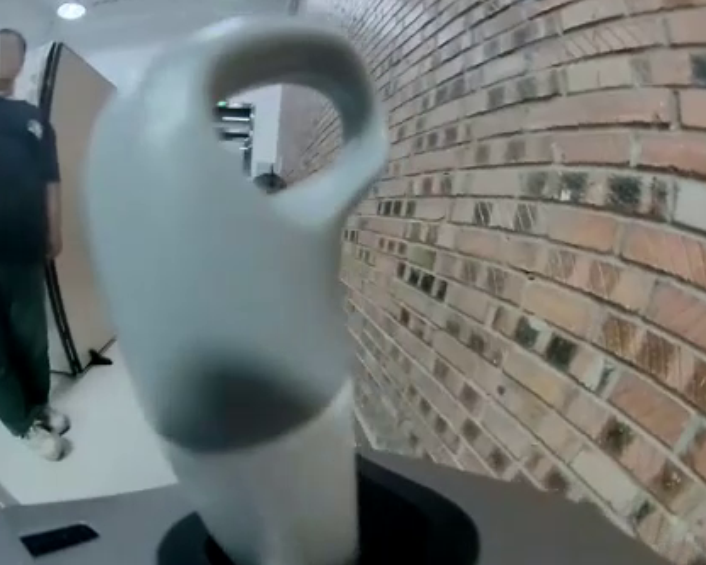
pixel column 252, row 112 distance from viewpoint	4.775 metres.
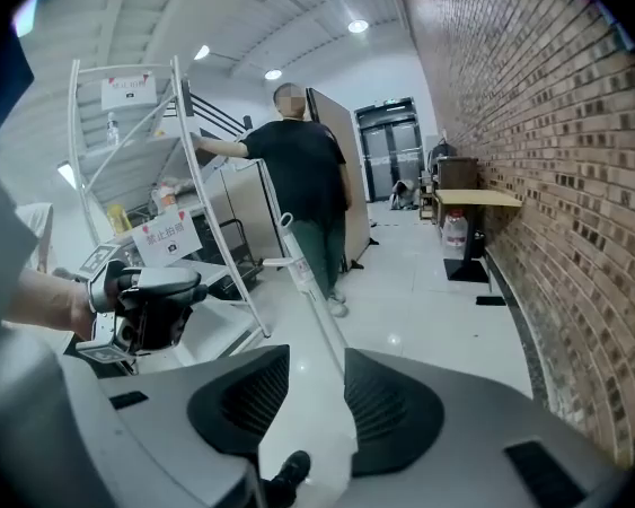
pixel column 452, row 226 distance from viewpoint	1.502 metres.
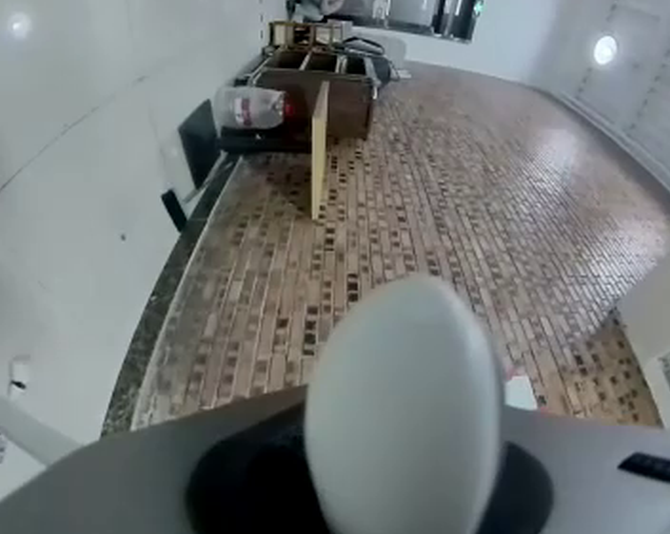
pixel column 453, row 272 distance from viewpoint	1.426 metres.
